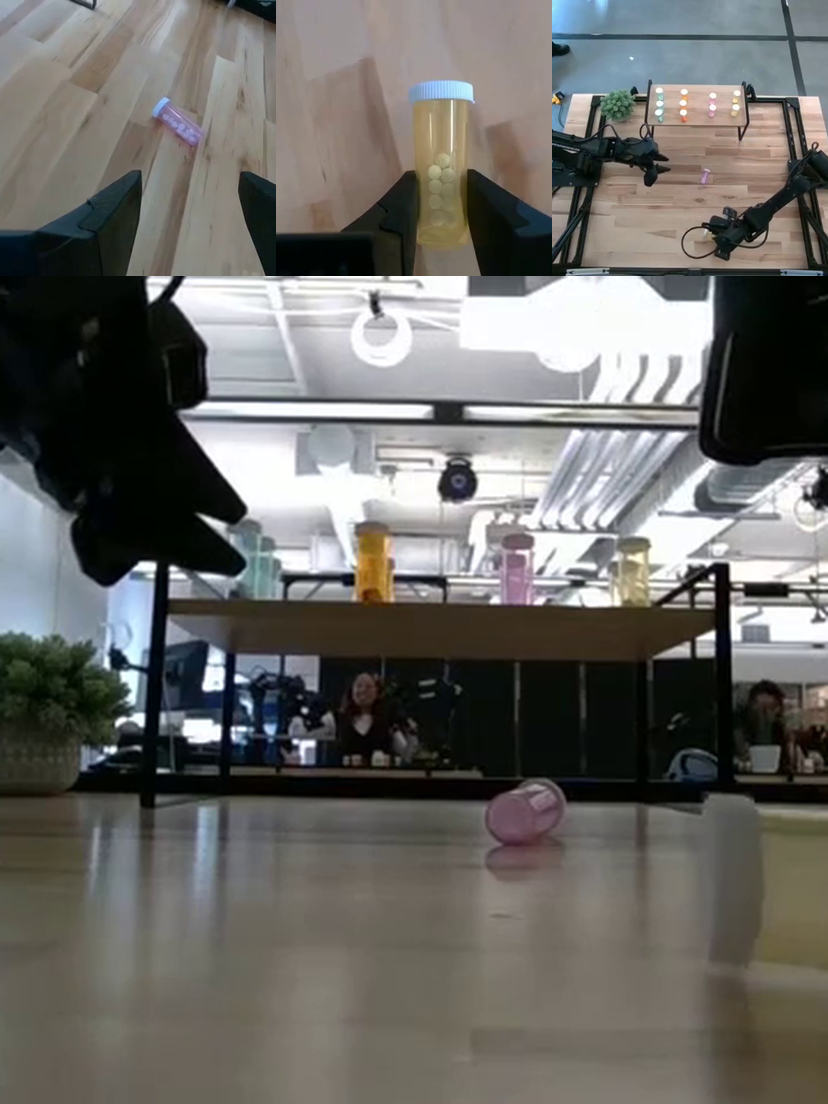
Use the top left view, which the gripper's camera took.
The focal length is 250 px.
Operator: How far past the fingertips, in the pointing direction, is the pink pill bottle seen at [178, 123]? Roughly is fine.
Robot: Close to 0.19 metres.
